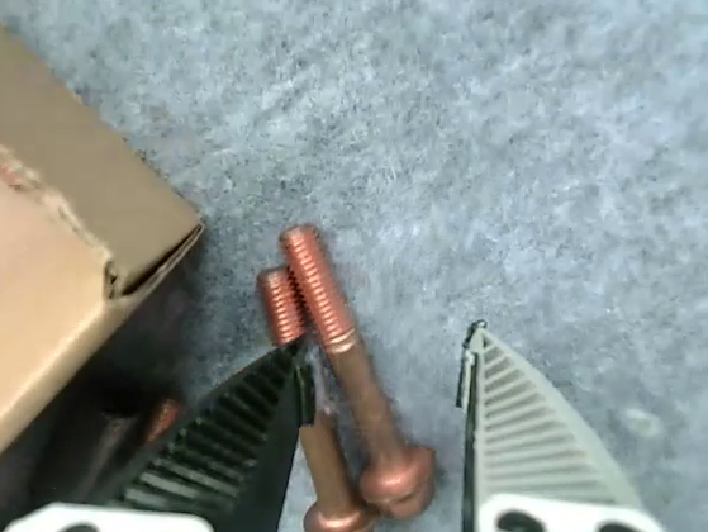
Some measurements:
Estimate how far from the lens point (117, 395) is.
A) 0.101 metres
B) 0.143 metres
B) 0.143 metres
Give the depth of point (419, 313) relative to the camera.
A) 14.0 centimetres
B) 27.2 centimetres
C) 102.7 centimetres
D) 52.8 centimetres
A) 14.0 centimetres
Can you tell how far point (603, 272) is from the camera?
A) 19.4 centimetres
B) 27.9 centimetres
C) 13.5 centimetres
C) 13.5 centimetres
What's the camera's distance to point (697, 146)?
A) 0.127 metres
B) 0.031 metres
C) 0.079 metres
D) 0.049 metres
A) 0.127 metres
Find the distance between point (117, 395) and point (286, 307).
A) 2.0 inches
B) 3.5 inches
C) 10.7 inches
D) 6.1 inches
A) 2.0 inches
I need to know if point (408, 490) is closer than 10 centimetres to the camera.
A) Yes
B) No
B) No
